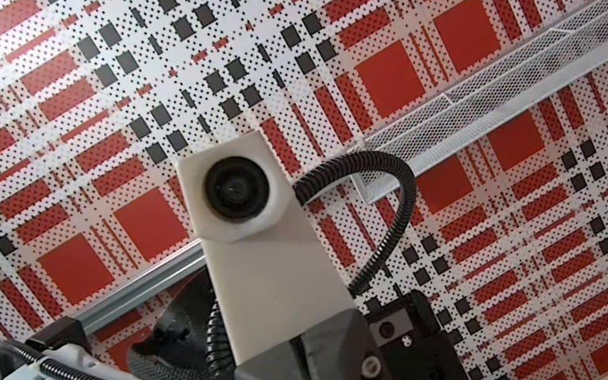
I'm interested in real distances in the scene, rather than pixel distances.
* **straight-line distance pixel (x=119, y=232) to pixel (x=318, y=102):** 31 cm
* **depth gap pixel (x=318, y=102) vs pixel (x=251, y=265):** 52 cm
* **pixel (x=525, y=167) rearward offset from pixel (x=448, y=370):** 49 cm
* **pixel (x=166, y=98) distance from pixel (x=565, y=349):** 65 cm
